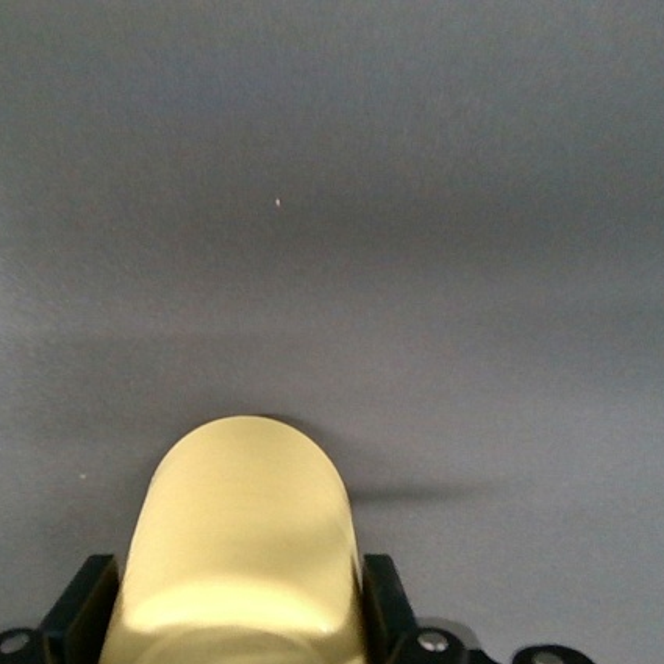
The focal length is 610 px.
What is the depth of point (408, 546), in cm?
20.8
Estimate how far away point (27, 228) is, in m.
0.190
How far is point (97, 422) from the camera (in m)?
0.200
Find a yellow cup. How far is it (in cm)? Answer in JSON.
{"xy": [233, 652], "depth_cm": 12.3}
